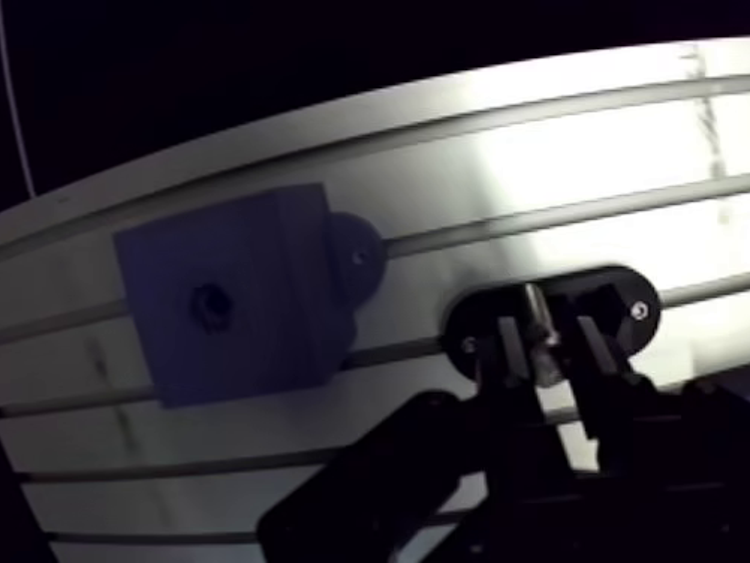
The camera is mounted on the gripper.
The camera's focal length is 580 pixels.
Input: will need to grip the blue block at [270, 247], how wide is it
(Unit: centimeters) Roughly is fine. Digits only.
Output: 7
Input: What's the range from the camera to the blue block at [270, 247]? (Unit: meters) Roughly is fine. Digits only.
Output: 0.20
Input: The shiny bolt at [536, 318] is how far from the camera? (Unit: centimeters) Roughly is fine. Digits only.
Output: 19
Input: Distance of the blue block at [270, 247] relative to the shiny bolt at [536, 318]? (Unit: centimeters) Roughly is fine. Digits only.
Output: 10
